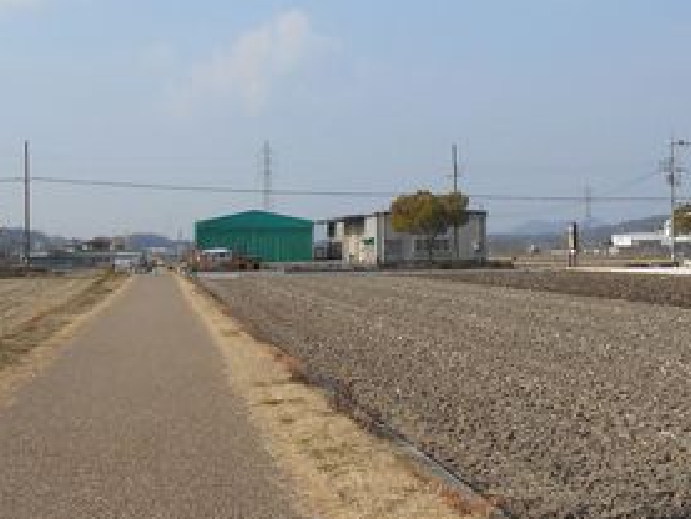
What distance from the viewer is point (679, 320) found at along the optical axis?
34.4 metres

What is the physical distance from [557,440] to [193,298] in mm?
43840

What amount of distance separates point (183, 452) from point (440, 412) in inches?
167

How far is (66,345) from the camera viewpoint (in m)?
29.3

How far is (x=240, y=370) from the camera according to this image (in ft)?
73.7

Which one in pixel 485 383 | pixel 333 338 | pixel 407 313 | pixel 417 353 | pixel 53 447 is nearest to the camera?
pixel 53 447

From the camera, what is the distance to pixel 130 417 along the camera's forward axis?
1618 cm

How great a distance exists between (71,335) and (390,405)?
16683 millimetres

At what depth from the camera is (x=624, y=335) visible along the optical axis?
1154 inches

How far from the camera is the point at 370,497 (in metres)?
10.4

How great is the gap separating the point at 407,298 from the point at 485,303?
5.32m

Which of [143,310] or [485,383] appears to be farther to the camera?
[143,310]

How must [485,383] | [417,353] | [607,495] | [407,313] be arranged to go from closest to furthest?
[607,495] → [485,383] → [417,353] → [407,313]

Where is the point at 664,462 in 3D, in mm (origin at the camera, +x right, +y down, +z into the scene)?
(2827, 1801, 11924)

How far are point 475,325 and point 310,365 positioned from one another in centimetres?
1104

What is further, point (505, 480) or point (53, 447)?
point (53, 447)

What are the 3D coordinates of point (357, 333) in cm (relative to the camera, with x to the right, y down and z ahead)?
(31, 176, 3254)

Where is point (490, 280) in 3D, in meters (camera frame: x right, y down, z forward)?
(7.78, 1.15, 72.47)

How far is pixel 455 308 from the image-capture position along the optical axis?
141 feet

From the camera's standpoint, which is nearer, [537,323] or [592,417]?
[592,417]

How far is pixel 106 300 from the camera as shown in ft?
183

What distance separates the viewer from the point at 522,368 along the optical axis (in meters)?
22.0

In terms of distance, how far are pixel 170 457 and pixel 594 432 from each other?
437 cm
